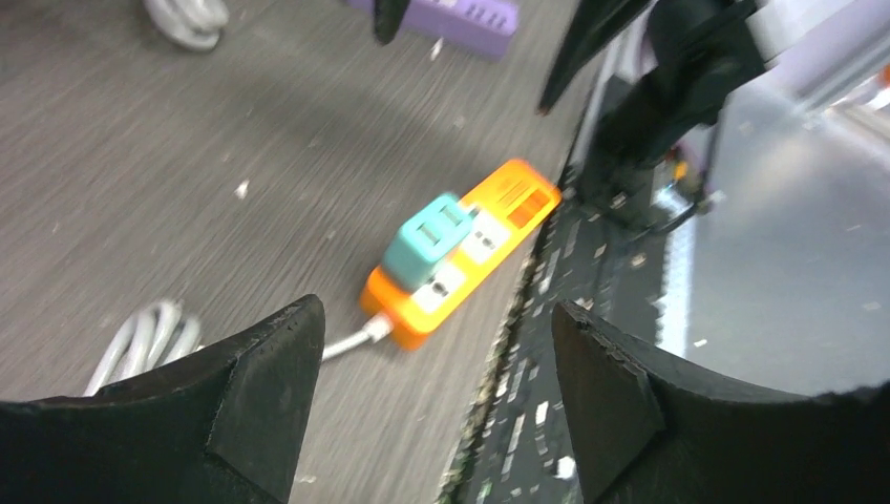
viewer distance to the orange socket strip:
31.7 cm
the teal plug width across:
2.7 cm
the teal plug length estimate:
5.4 cm
